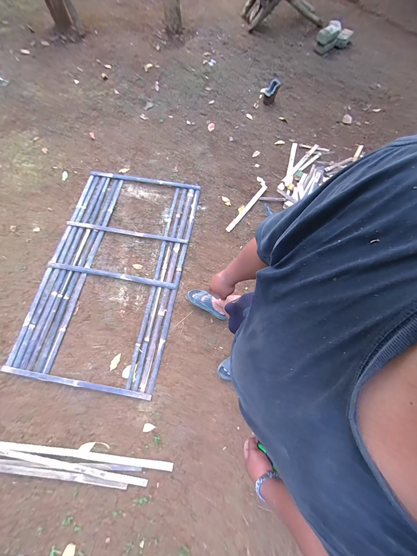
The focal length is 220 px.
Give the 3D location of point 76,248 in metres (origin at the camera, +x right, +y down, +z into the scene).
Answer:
(-0.928, -0.208, 1.514)

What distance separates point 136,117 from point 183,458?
2.58m

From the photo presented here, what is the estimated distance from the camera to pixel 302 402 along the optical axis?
0.697 ft

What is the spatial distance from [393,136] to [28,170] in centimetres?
293.3

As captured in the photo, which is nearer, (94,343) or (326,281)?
(326,281)

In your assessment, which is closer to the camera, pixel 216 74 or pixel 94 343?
pixel 94 343

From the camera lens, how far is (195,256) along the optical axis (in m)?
1.49

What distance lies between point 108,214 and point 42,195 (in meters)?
0.54

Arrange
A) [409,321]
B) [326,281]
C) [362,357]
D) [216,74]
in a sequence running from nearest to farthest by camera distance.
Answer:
1. [409,321]
2. [362,357]
3. [326,281]
4. [216,74]

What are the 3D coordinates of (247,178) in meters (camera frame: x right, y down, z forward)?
(0.299, -0.771, 1.674)

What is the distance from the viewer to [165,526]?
106.2 cm

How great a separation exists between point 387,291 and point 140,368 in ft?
4.43

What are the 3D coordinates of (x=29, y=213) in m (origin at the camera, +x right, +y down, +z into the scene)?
(-1.315, -0.471, 1.589)

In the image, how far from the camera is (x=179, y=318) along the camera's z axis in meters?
1.37

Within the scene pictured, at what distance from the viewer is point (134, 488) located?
1.10 meters

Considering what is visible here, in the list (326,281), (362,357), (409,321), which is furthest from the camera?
(326,281)

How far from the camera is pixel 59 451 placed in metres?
1.15

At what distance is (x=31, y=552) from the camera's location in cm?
104.4

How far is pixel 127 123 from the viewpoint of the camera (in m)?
1.91

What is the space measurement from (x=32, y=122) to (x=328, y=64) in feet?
8.59

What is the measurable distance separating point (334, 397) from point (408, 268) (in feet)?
0.38

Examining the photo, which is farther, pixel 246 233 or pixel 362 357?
pixel 246 233

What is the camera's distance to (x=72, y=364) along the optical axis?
4.216 ft
